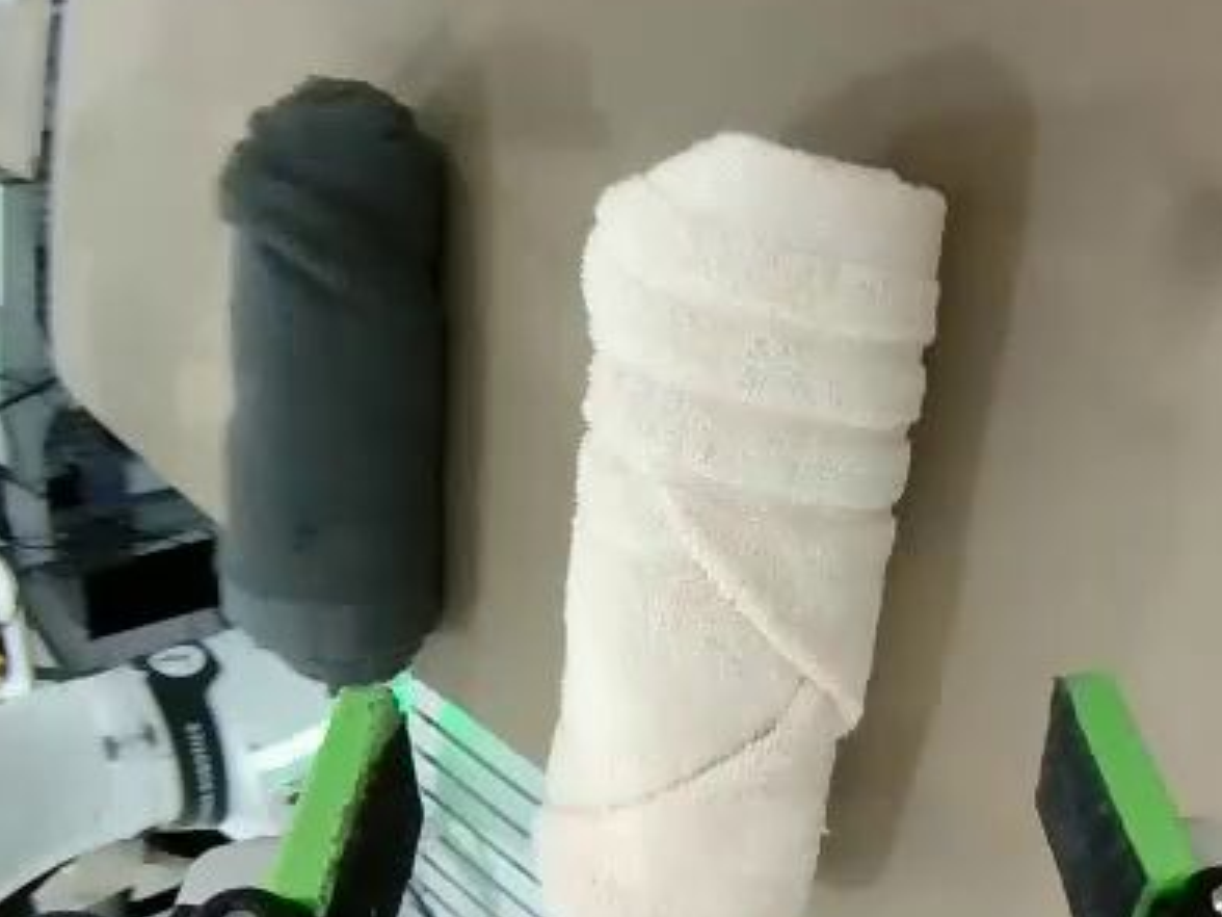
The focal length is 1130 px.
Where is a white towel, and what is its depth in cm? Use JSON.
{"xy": [759, 279], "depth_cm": 22.5}
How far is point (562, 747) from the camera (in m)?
0.274
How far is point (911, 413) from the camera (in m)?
0.249
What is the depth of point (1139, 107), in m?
0.229
